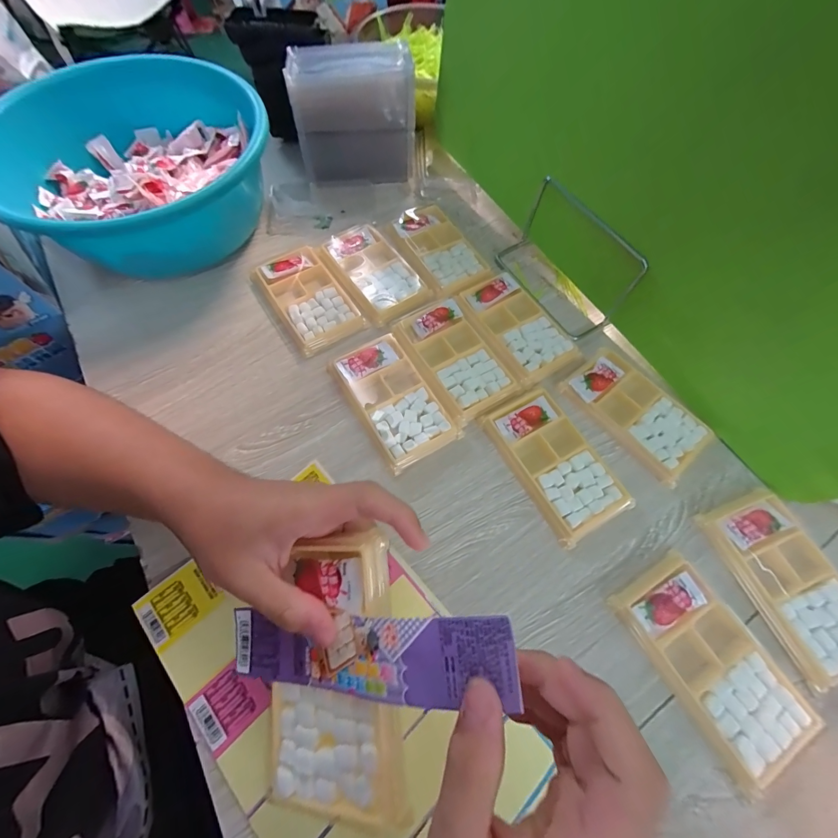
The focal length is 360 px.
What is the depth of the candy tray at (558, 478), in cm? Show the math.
Endpoints: (512, 400), (599, 526)
Real size ≈ 14.4 cm
Size in the image = √((599 − 512)² + (526 − 400)²) = 153 px
Distance = focal length × real size ÷ size in the image = 360 × 14.4 ÷ 153 = 33.9 cm
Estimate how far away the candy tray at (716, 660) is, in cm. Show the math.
Endpoints: (640, 576), (785, 767)
Real size ≈ 18.2 cm
Size in the image = √((785 − 640)² + (767 − 576)²) = 240 px
Distance = focal length × real size ÷ size in the image = 360 × 18.2 ÷ 240 = 27.3 cm
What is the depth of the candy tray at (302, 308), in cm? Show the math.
Endpoints: (280, 256), (337, 342)
Real size ≈ 11.6 cm
Size in the image = √((337 − 280)² + (342 − 256)²) = 103 px
Distance = focal length × real size ÷ size in the image = 360 × 11.6 ÷ 103 = 40.5 cm
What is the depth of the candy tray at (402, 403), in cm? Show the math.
Endpoints: (359, 347), (429, 455)
Real size ≈ 12.8 cm
Size in the image = √((429 − 359)² + (455 − 347)²) = 129 px
Distance = focal length × real size ÷ size in the image = 360 × 12.8 ÷ 129 = 35.7 cm
